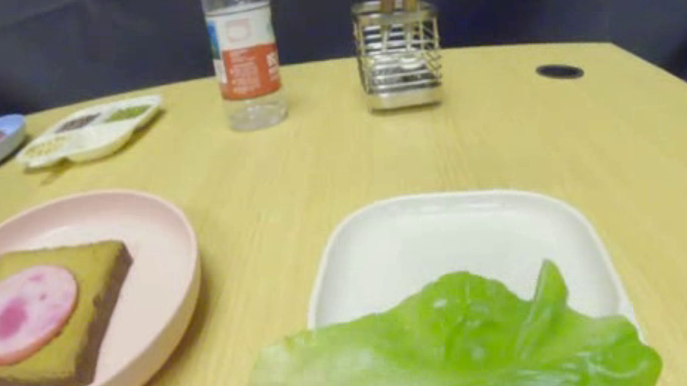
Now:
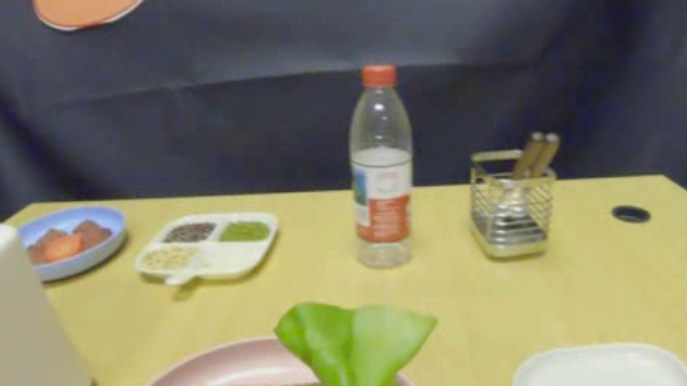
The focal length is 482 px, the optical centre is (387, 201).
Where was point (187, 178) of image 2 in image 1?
[105, 82]
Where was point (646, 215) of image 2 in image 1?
[578, 73]
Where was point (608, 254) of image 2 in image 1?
[521, 107]
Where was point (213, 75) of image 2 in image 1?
out of view
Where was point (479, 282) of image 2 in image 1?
[351, 136]
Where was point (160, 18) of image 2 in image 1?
out of view
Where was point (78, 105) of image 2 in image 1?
[2, 32]
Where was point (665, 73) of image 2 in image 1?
out of view
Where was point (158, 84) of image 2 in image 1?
out of view
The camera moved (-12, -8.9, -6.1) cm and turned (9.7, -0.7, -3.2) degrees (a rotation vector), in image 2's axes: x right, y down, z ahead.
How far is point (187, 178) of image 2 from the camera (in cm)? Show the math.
In image 1: (105, 82)
Lens distortion: too large to triangulate
Depth by eye ≈ 83.8 cm
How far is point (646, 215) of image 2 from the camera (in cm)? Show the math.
In image 1: (578, 73)
Lens distortion: too large to triangulate
Depth by eye ≈ 60.3 cm
